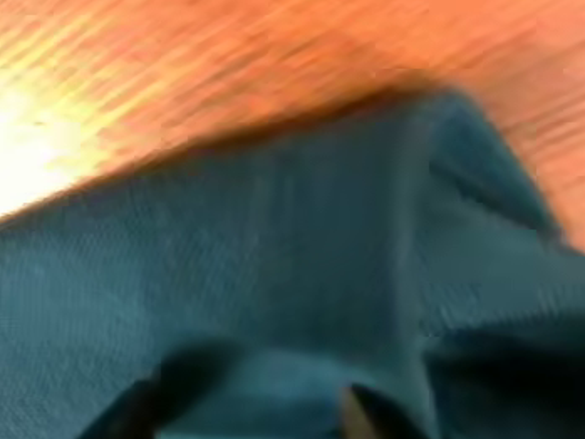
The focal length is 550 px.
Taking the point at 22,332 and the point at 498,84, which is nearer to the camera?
the point at 498,84

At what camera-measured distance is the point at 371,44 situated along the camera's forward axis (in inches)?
3.24

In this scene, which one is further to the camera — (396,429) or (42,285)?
(42,285)

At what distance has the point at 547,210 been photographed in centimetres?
8.6

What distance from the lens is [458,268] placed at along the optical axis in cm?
8.7

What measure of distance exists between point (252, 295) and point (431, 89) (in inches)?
1.74

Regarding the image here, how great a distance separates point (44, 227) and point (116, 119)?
0.081 ft

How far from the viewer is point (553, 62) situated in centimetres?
8.0

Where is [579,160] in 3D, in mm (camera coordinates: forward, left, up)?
(85, -44, 9)

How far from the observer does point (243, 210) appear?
0.294 ft

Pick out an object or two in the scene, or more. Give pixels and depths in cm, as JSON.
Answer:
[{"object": "blue shirt", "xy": [285, 243], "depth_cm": 9.0}]

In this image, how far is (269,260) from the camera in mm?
91

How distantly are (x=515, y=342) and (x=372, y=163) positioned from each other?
3.9cm

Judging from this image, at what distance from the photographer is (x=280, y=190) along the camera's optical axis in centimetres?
8.8

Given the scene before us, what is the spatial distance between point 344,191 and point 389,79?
0.019 meters

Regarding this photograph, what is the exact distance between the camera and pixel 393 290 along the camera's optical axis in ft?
0.290

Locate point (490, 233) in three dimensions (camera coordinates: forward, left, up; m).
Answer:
(0.086, -0.030, -0.002)
